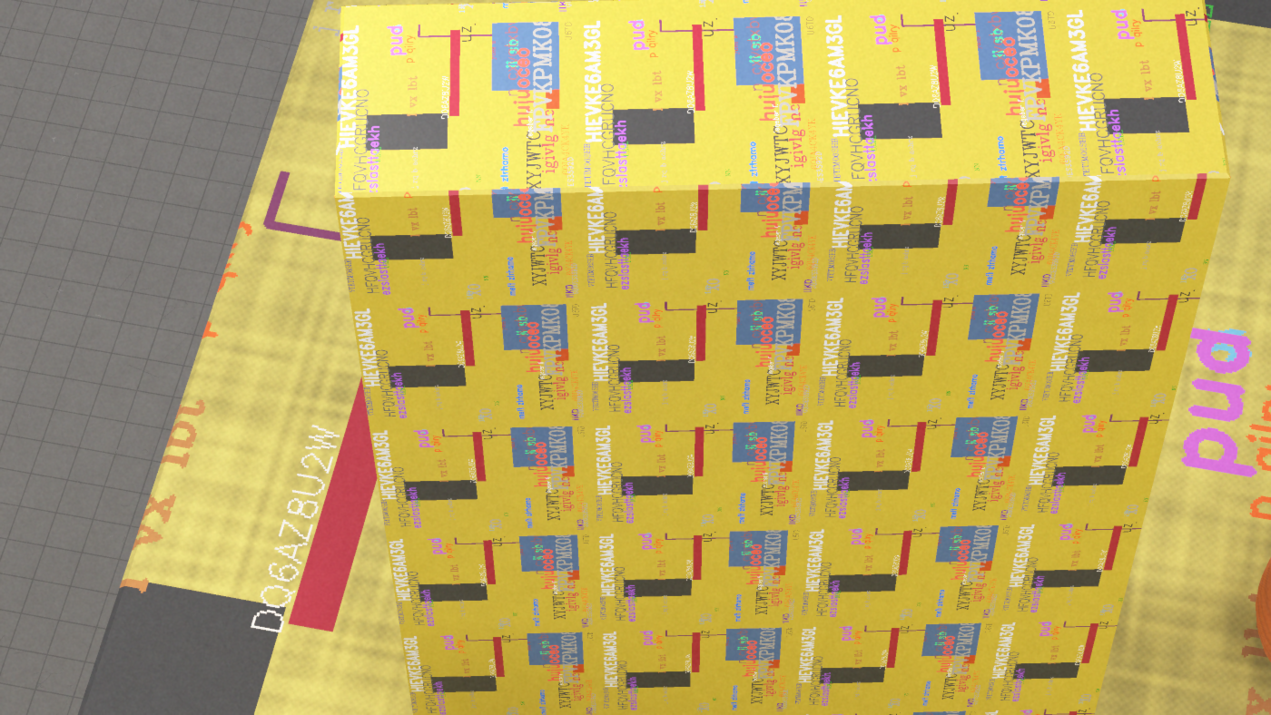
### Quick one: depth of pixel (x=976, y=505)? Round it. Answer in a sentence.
I'd say 81 centimetres.

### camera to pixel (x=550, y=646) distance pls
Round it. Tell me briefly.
Approximately 87 centimetres.

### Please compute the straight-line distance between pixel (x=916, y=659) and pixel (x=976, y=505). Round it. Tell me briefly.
Estimated: 9 centimetres.

